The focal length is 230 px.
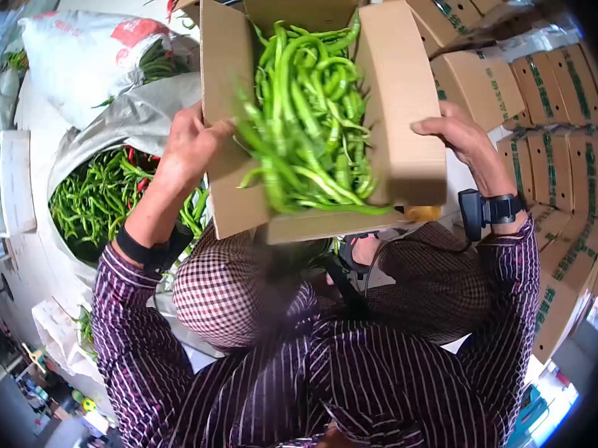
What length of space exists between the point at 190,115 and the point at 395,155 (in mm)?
280

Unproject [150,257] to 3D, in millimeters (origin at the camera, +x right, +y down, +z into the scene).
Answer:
(-166, 41, 219)

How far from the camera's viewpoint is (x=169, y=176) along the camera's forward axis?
0.655 ft

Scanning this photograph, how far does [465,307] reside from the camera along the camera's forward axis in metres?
0.233

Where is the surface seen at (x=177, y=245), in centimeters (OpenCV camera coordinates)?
(-16.0, 3.0, 27.3)

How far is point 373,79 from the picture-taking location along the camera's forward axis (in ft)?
0.968

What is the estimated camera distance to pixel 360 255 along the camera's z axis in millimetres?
585

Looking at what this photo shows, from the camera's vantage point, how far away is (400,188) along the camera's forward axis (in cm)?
31.1

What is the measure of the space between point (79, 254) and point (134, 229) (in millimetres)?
589

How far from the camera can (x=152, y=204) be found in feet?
0.652

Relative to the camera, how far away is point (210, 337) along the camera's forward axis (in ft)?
0.751

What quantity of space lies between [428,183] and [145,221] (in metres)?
0.362

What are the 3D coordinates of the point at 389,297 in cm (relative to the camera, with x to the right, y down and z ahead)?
(17.1, 13.8, 39.3)

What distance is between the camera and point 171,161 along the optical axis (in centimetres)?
19.8

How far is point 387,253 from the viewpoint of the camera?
1.555ft
